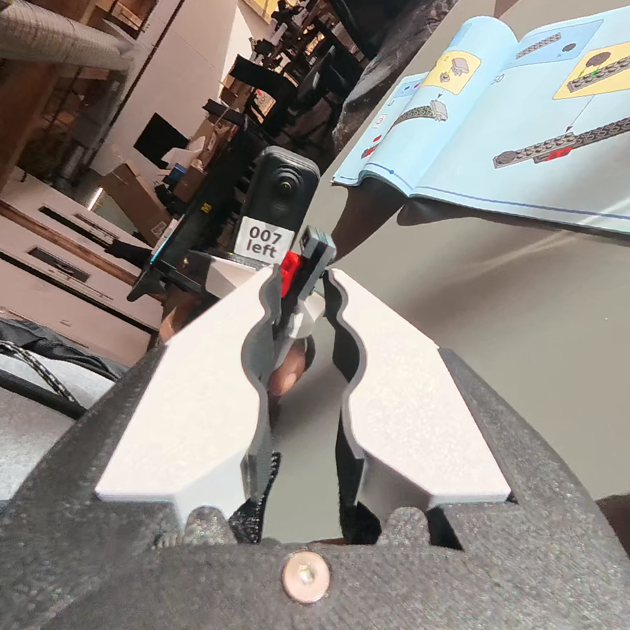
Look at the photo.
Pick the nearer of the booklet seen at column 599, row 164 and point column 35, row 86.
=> booklet seen at column 599, row 164
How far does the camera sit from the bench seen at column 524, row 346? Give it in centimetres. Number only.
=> 15.9
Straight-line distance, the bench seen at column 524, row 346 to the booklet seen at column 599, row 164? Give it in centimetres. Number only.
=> 8.9
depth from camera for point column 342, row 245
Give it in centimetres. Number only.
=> 34.0
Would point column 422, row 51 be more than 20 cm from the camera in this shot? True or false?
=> True.
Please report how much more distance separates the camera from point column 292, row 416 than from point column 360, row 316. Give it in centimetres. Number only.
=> 16.2
